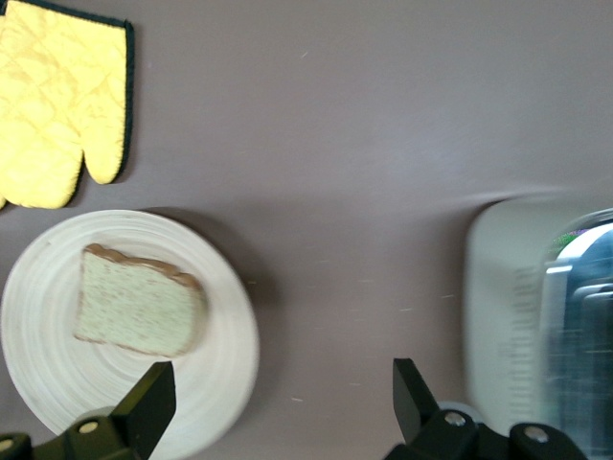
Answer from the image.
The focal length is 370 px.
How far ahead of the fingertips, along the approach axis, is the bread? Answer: About 25.6 centimetres
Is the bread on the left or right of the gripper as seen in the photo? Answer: Left
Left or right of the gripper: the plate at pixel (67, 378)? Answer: Left
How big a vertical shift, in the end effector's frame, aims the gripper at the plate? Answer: 15.4 centimetres down
